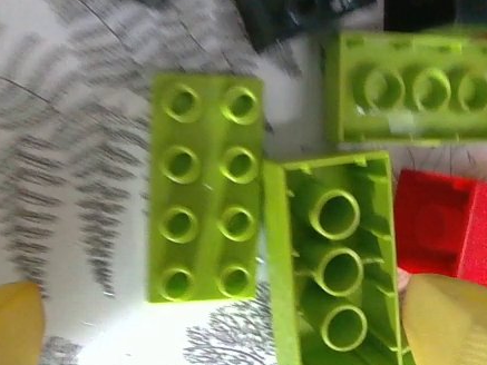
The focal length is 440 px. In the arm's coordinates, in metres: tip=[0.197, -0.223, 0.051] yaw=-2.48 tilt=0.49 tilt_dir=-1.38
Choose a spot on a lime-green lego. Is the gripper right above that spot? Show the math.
Lime-green lego: at (206, 121)
Spot straight below the gripper: (200, 267)
Offset right in the image ≈ 0.002 m
Offset up in the image ≈ 0.039 m
Image right, in the arm's axes = (cos(yaw), sin(yaw)) = (cos(-2.48), sin(-2.48)) = (-0.789, -0.614)
Image up, in the arm's axes = (-sin(yaw), cos(yaw)) = (0.614, -0.789)
Move = offset right × image right + offset up × image up = 0.002 × (-0.789, -0.614) + 0.039 × (0.614, -0.789) = (0.022, -0.032) m
Target = tip + move = (0.197, -0.223) + (0.022, -0.032) = (0.219, -0.255) m
Length of the move = √(0.022² + (-0.032)²) = 0.039 m
Lined up (within 0.02 m)? 0.039 ≥ 0.02, so no
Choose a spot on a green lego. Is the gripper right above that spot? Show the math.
Green lego: at (407, 88)
Spot straight below the gripper: (200, 267)
Offset right in the image ≈ 0.064 m
Offset up in the image ≈ 0.049 m
Image right, in the arm's axes = (cos(yaw), sin(yaw)) = (cos(-2.48), sin(-2.48)) = (-0.789, -0.614)
Image up, in the arm's axes = (-sin(yaw), cos(yaw)) = (0.614, -0.789)
Move = offset right × image right + offset up × image up = 0.064 × (-0.789, -0.614) + 0.049 × (0.614, -0.789) = (-0.020, -0.078) m
Target = tip + move = (0.197, -0.223) + (-0.020, -0.078) = (0.177, -0.301) m
Length of the move = √((-0.020)² + (-0.078)²) = 0.081 m
Lined up (within 0.02 m)? 0.081 ≥ 0.02, so no
